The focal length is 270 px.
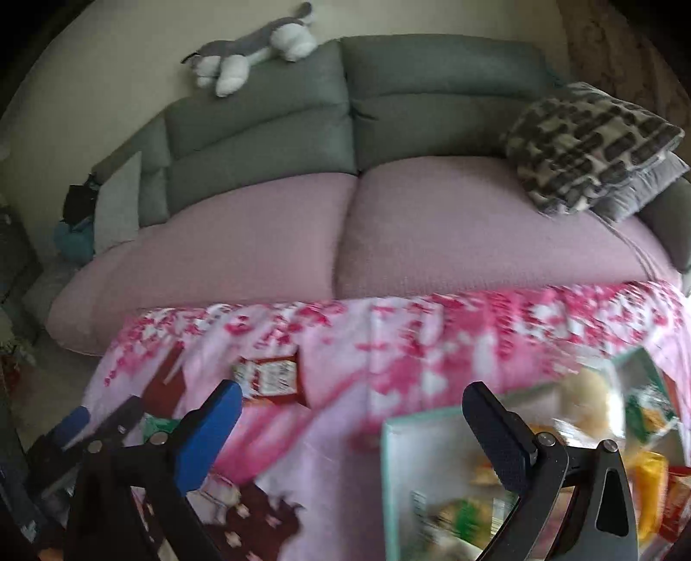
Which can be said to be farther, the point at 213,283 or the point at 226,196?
the point at 226,196

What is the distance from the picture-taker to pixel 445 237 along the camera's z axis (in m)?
0.366

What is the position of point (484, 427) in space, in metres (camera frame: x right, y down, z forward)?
(0.051, 0.046, 0.084)

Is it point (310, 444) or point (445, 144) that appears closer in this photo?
point (310, 444)

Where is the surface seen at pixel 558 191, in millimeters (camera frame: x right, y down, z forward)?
(365, -199, 328)

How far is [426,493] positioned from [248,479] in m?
0.149

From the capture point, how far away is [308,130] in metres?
0.704

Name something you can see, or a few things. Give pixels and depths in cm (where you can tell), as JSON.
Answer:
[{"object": "red-brown packet", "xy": [271, 376], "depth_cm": 23.1}, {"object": "plush toy", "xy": [255, 52]}, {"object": "tray", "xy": [389, 466], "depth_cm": 15.6}]

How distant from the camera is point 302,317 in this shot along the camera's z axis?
0.302 metres

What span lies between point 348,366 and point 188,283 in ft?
1.213

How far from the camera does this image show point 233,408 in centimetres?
9.9

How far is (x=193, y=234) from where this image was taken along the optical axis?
590mm

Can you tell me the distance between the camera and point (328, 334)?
0.918 feet

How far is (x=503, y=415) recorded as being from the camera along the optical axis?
7.6 centimetres

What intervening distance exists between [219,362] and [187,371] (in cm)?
4.5

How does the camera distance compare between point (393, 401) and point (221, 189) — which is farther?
point (221, 189)

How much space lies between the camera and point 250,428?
0.218 metres

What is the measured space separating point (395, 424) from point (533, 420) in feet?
0.363
